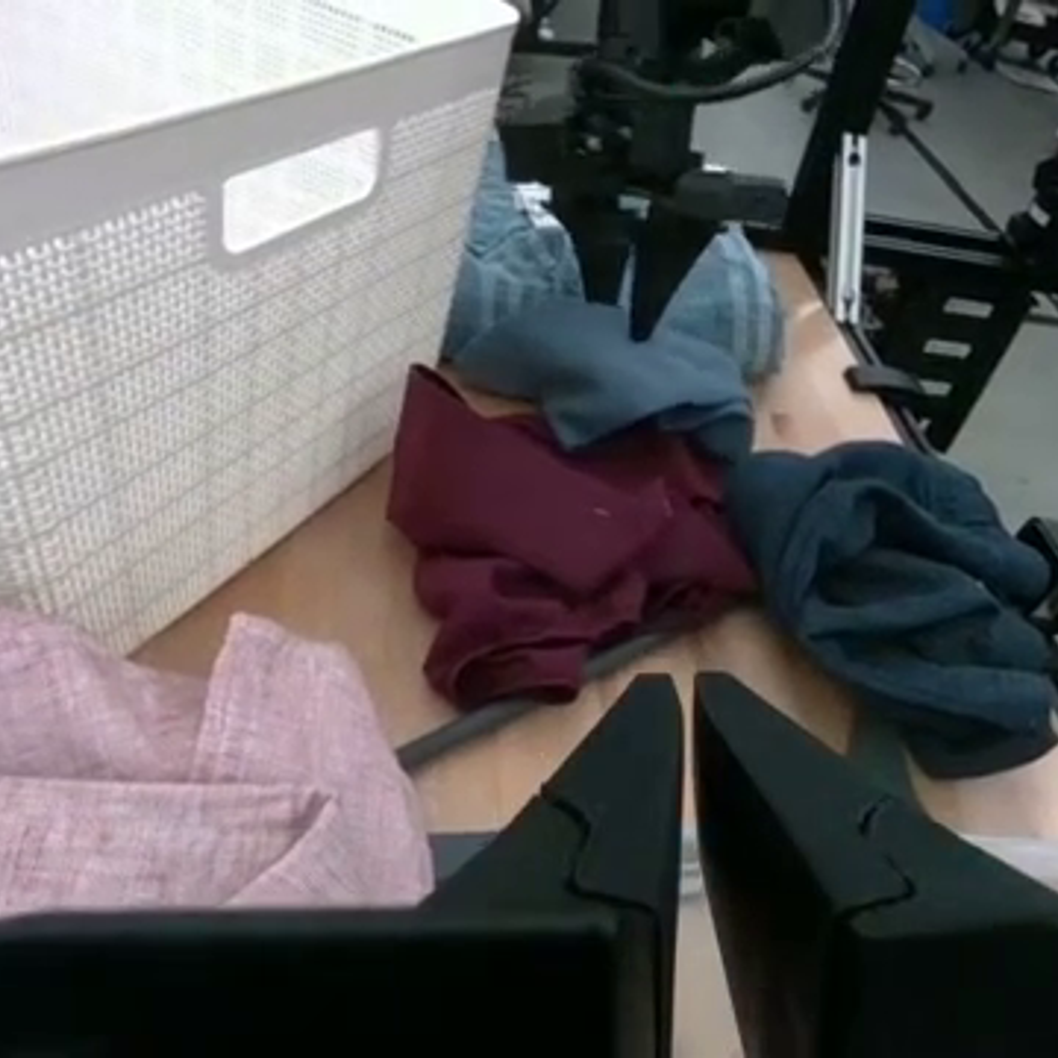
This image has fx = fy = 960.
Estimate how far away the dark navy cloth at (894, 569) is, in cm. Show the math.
Physical size ≈ 17.6 cm
Endpoints: (777, 453), (1050, 725)
Size in pixels = √((1050 − 777)² + (725 − 453)²) = 385 px
Distance = focal length × physical size / size in pixels = 960 × 17.6 / 385 = 43.9 cm
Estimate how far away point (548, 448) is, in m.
0.538
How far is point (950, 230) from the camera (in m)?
0.901
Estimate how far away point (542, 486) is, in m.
0.426
